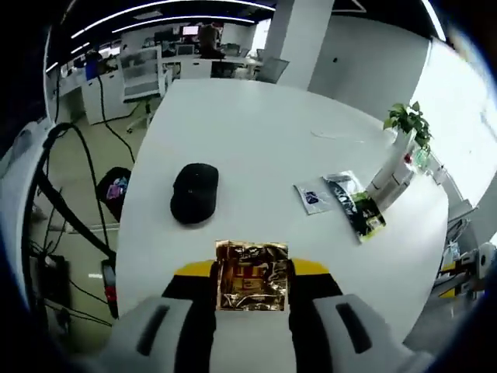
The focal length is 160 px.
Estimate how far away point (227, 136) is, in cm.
35.6
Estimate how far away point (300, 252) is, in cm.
20.8
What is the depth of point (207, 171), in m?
0.240
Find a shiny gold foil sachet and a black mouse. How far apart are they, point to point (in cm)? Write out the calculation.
Shiny gold foil sachet: at (252, 270), depth ~ 10.0 cm
Black mouse: at (196, 183), depth ~ 21.3 cm
Gap in the image plane ~ 9.7 cm
Depth gap = 21.3 - 10.0 = 11.3 cm
Straight-line distance = sqrt(gap in the image plane**2 + depth gap**2) = sqrt(9.7**2 + 11.3**2) = 14.9 cm
